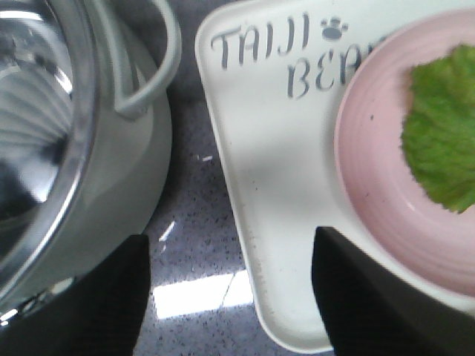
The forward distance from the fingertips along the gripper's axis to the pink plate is 120 millimetres.
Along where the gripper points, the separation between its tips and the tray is 203 millimetres.
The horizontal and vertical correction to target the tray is 44 millimetres to the right and 39 millimetres up.
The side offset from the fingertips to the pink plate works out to 145 millimetres to the right.
